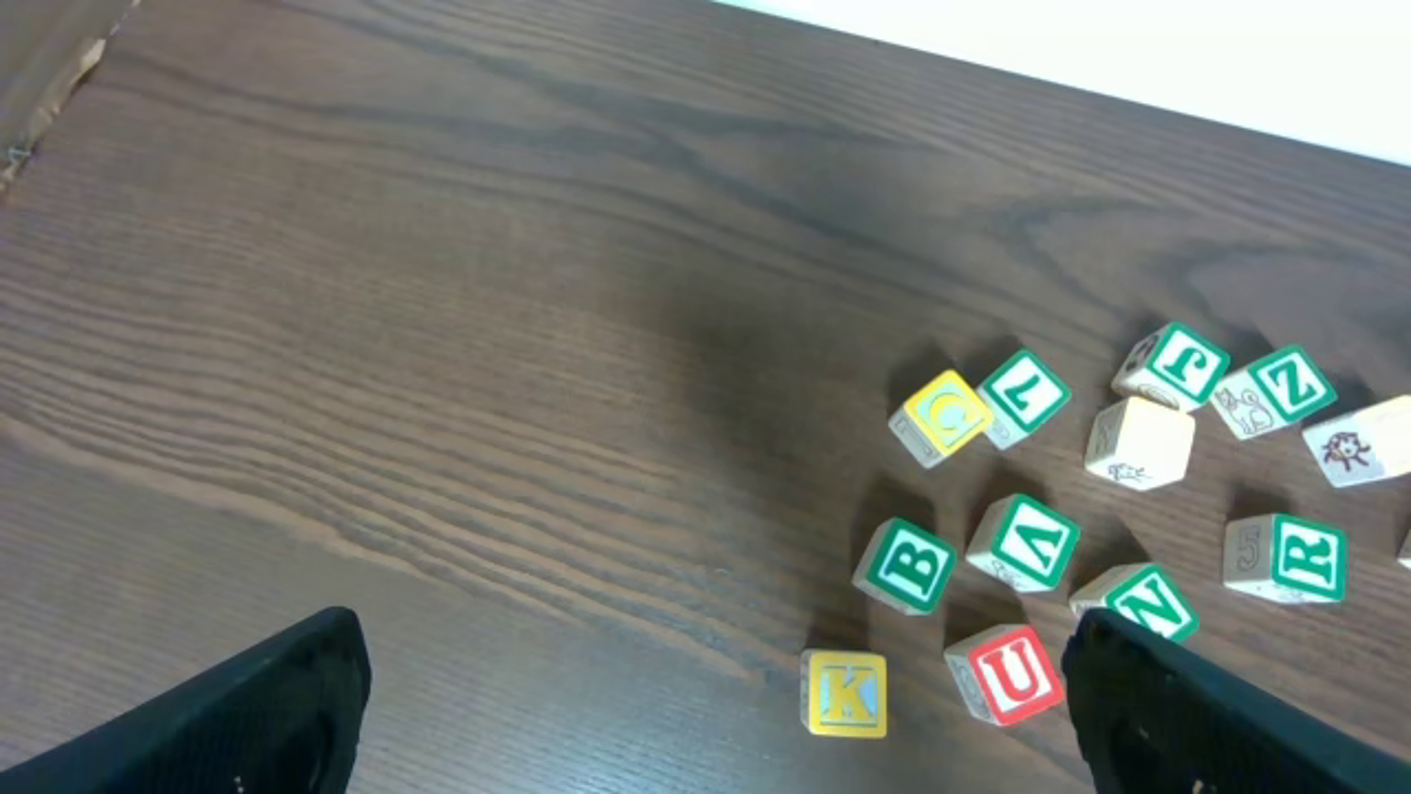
Query: Which half of the photo, right or left, would you crop off to keep the block at pixel 1143,433?
Result: left
Query: Which of the block at pixel 1143,433 or the cube at pixel 1002,669 has the larger y coordinate if y increases upward in the image?
Result: the block
Query: If this photo were flipped upside down, would the cube at pixel 1002,669 appear above the block at pixel 1143,433?
Result: yes
